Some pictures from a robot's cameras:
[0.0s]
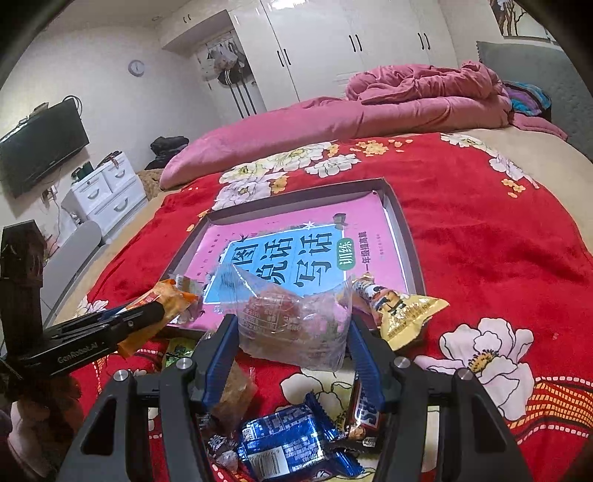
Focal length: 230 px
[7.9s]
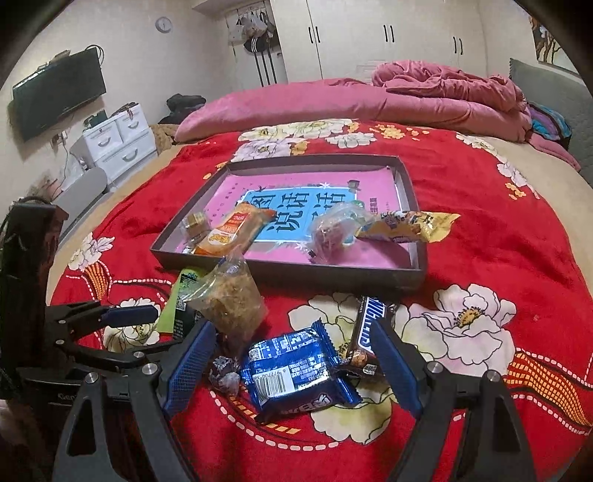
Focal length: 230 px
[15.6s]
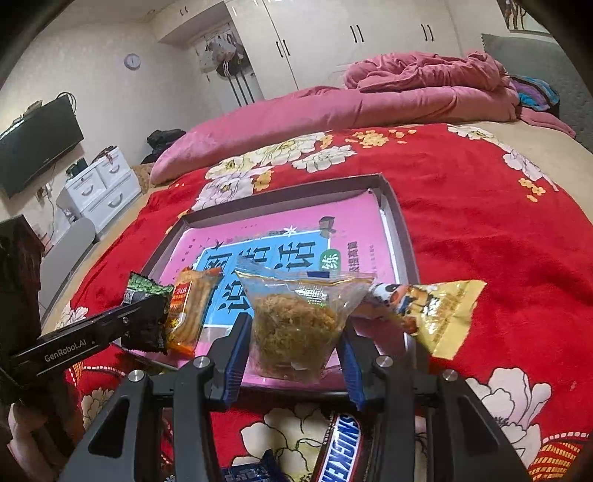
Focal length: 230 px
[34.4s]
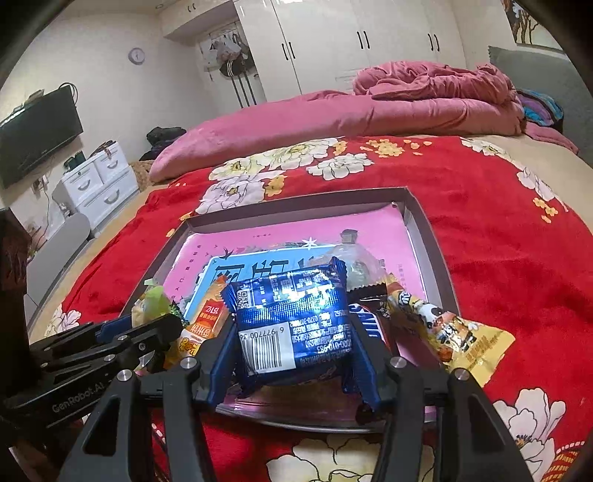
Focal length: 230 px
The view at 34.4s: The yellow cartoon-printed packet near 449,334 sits 88 mm from the camera.
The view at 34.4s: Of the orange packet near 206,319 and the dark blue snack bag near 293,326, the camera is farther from the orange packet.
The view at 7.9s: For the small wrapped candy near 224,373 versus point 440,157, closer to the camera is the small wrapped candy near 224,373.
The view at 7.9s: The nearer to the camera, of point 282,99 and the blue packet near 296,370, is the blue packet near 296,370.
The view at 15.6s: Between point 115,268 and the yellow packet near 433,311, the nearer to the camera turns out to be the yellow packet near 433,311.
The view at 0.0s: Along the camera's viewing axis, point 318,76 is 1893 mm out.
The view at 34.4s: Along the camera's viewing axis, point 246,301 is 110 mm out.
